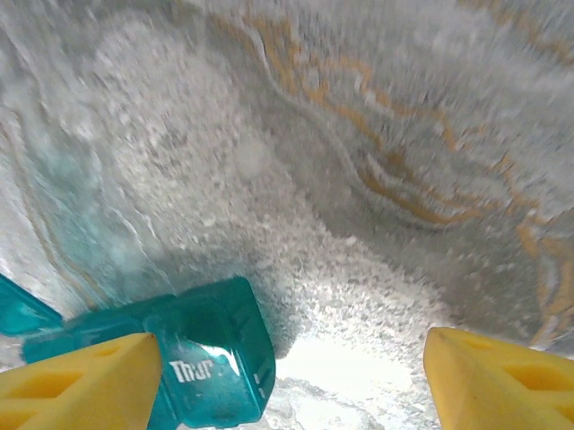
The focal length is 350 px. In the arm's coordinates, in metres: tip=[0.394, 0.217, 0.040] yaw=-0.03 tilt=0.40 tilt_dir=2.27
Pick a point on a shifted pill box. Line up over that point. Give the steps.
Shifted pill box: at (207, 351)
Spot straight below the gripper: (310, 314)
Gap right in the image ~ -0.024 m
Gap up in the image ~ -0.004 m
Image right, in the arm's axes = (cos(yaw), sin(yaw)) = (cos(-0.03), sin(-0.03)) = (1.000, -0.030)
Image up, in the arm's axes = (-sin(yaw), cos(yaw)) = (0.030, 1.000)
Move = gap right * image right + gap up * image up = -0.024 * (1.000, -0.030) + (-0.004) * (0.030, 1.000) = (-0.024, -0.003) m
Goal = tip + move = (0.394, 0.217) + (-0.024, -0.003) = (0.370, 0.214) m
Distance to move = sqrt((-0.024)**2 + (-0.003)**2) = 0.024 m
Lined up before the move (within 0.02 m)? 0.024 >= 0.02, so no
